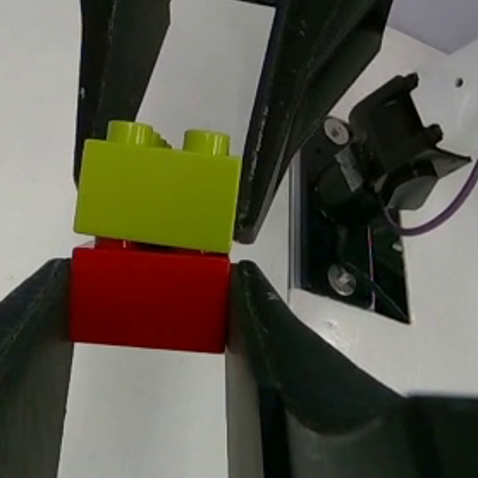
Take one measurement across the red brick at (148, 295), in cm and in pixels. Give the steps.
Real span ~ 1.9 cm
Edges: (144, 348), (153, 250)
Span in pixels = sqrt((153 - 144)**2 + (348 - 250)**2) = 98 px
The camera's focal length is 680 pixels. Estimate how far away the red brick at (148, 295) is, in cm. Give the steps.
Distance = focal length * real span / span in pixels = 680 * 1.9 / 98 = 13.2 cm
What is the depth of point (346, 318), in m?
0.568
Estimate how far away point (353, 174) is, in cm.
56.3
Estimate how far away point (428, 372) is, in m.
0.580
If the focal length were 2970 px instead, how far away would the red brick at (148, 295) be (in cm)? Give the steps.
Distance = focal length * real span / span in pixels = 2970 * 1.9 / 98 = 57.6 cm
